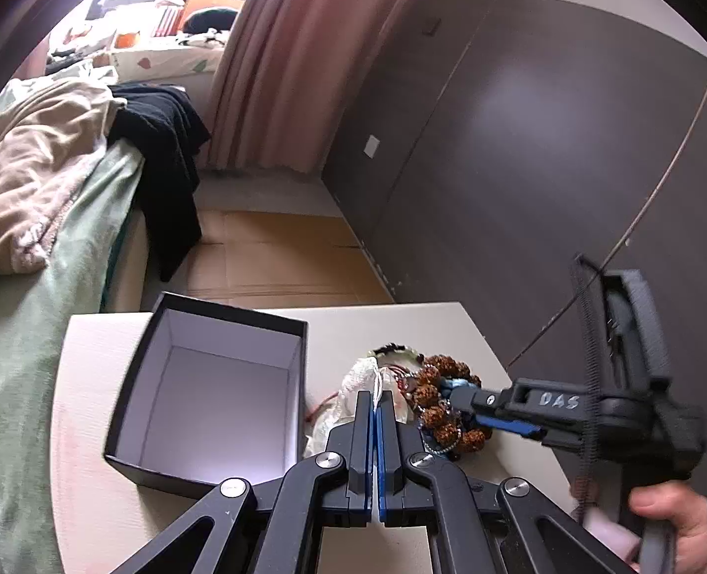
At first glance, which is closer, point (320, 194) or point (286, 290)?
point (286, 290)

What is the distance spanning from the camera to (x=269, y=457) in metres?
0.176

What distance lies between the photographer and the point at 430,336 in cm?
32.3

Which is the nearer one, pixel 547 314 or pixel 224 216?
pixel 547 314

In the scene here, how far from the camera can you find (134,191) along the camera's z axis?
44.2cm

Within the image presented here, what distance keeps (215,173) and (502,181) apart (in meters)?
1.331

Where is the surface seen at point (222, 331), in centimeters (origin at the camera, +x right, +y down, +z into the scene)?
(-9.4, 3.0, 20.3)

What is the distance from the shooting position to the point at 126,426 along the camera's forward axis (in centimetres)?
12.1

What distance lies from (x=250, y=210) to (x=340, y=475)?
130.3 cm

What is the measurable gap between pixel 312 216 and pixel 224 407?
123.5 cm

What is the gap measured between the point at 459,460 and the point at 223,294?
81.6 cm

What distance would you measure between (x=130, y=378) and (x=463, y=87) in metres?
1.062

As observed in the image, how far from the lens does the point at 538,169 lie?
0.596 metres

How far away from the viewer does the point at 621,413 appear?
0.093 m

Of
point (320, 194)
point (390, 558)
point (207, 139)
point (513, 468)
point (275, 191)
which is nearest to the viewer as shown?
point (390, 558)

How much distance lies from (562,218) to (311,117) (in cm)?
125.9

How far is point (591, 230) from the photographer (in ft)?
1.608

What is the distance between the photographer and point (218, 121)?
3.862ft

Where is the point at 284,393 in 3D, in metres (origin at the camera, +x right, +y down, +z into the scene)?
(-0.053, 0.080, 0.218)

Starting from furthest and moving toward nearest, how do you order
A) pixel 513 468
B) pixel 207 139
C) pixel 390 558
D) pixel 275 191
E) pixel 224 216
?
pixel 275 191
pixel 224 216
pixel 207 139
pixel 513 468
pixel 390 558

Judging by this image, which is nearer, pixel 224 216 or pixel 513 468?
pixel 513 468

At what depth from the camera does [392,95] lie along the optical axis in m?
1.107

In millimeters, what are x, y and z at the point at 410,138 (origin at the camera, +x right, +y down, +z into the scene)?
(200, -553, 1015)
